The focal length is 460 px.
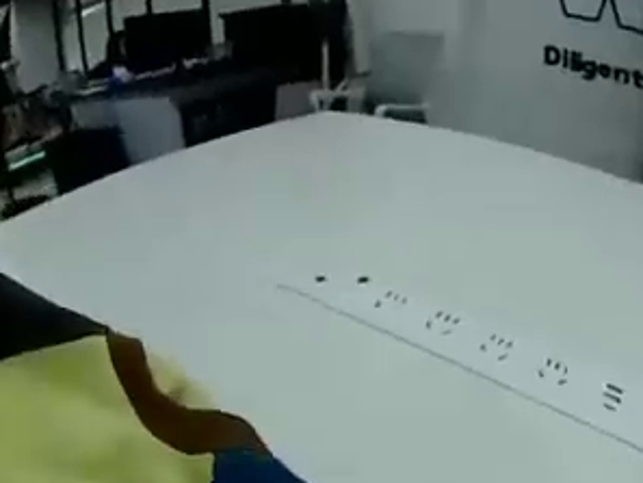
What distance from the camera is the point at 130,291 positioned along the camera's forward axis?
0.36 meters

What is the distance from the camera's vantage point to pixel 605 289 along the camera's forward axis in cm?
34.7

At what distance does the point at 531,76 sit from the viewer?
2142 mm

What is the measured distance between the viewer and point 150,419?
0.20m

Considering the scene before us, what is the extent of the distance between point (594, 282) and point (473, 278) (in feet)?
0.39

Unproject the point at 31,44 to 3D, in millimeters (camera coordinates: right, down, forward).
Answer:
(-3975, -3007, 5093)

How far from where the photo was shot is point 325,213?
0.48m

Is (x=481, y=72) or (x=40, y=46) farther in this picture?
(x=40, y=46)

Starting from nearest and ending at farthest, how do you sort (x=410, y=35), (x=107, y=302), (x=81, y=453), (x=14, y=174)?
(x=81, y=453), (x=107, y=302), (x=410, y=35), (x=14, y=174)

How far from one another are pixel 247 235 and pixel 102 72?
2835mm

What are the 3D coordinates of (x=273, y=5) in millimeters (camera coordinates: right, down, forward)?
(-348, -1829, 3163)

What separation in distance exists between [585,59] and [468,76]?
66.9 centimetres

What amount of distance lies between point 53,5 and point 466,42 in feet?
19.38

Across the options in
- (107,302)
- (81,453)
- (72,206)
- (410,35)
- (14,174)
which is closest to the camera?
(81,453)

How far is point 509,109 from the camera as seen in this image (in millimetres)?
2277

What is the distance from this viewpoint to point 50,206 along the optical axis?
57.8cm

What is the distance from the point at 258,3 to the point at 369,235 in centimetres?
381.3

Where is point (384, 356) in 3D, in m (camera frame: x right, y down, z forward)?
(0.039, 0.071, 0.276)

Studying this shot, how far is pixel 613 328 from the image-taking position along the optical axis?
29.7 cm

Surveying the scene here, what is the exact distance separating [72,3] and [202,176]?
21.466 ft

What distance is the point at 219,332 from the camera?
0.30 meters

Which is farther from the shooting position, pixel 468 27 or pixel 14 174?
pixel 14 174
